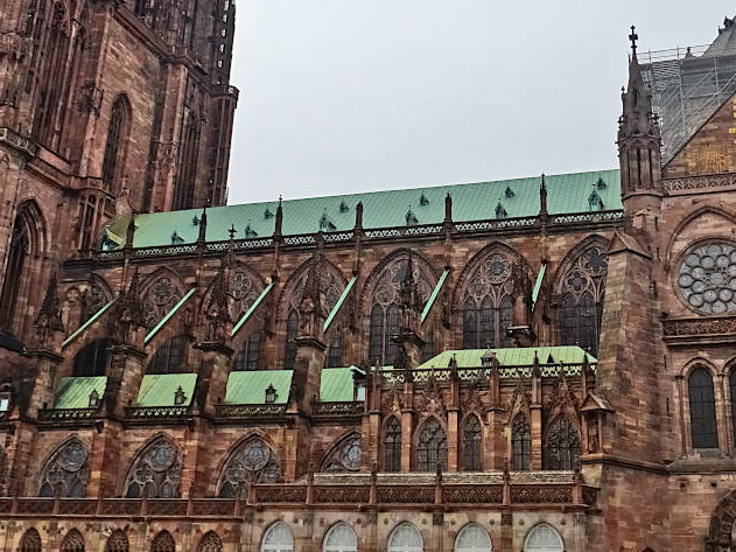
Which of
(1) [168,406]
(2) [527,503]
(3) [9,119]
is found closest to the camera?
(2) [527,503]

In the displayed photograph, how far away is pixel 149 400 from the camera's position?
49.4 metres

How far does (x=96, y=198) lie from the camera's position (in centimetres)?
6151

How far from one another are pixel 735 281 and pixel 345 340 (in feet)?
60.8

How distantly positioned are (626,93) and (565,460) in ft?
51.7

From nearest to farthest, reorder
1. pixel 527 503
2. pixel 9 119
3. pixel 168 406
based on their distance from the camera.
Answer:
pixel 527 503, pixel 168 406, pixel 9 119

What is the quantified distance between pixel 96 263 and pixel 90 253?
1.04 meters

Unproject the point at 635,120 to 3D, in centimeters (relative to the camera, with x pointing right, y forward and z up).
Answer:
(1118, 4156, 650)

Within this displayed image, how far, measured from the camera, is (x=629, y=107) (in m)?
41.8

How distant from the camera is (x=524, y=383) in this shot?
38.6 meters

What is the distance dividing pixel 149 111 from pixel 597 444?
45.5 metres

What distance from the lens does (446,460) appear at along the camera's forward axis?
39.0 meters

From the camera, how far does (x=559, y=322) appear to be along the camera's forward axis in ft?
156

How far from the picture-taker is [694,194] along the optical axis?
40.9 meters

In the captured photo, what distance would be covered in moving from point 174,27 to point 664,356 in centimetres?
4833

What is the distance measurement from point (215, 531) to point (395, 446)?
8.54 m

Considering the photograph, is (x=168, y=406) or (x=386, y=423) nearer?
(x=386, y=423)

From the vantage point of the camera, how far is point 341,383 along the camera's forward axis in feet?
153

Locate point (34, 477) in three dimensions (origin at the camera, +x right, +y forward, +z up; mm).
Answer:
(-15675, 48931, -9400)

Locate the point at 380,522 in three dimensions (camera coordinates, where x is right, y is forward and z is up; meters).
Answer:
(0.45, 34.80, -8.22)

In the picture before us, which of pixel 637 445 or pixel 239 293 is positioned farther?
pixel 239 293

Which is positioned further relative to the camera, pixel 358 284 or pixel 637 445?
pixel 358 284

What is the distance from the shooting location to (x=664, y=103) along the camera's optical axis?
44.0 m
